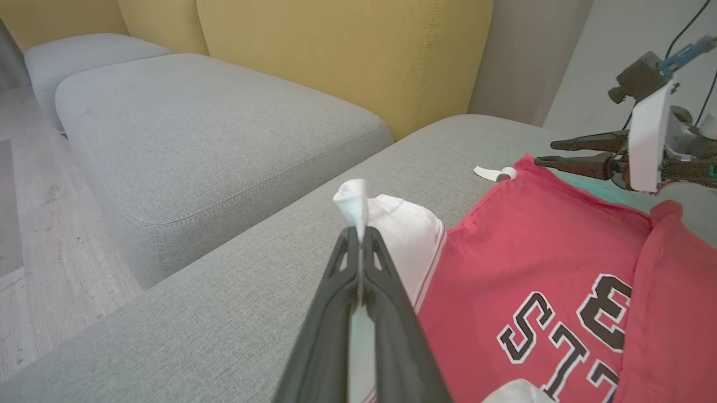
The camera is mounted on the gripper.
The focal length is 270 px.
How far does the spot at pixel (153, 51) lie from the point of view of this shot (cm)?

117.9 cm, roughly.

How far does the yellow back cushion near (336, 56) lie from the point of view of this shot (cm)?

70.5 cm, roughly.

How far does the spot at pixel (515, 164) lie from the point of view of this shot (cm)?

37.6 cm, roughly.

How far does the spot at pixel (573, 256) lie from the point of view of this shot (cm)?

25.2 cm, roughly.

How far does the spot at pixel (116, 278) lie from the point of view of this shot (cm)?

67.4 cm, roughly.

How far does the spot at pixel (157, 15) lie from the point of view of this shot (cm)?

130.9 cm, roughly.

